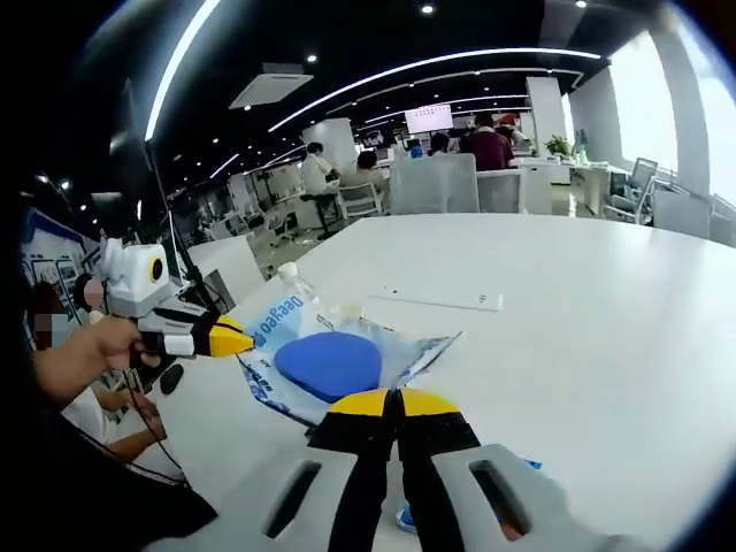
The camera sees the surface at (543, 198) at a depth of 96.4 inches.
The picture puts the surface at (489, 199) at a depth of 48.2 inches.
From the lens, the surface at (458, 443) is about 2.5 inches away.
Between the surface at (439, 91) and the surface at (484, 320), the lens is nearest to the surface at (484, 320).
